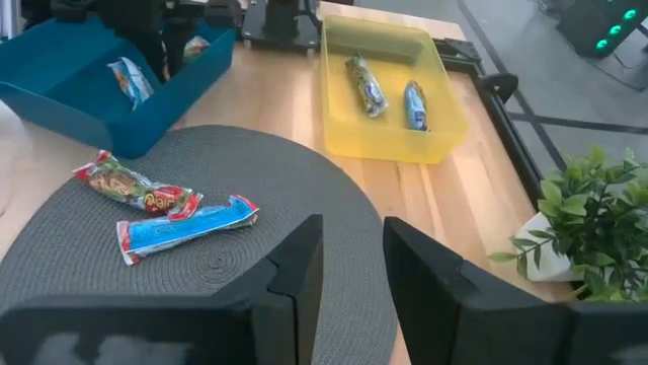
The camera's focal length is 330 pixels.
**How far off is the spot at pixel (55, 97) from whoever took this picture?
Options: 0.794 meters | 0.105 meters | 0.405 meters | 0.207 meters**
0.405 meters

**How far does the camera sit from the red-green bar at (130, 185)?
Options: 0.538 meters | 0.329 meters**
0.329 meters

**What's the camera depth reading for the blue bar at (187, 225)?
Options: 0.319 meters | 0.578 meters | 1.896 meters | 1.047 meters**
0.319 meters

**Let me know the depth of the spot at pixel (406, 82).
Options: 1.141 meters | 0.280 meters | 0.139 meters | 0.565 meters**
0.565 meters

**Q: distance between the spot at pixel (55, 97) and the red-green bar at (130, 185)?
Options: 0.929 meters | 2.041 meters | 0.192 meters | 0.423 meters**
0.192 meters

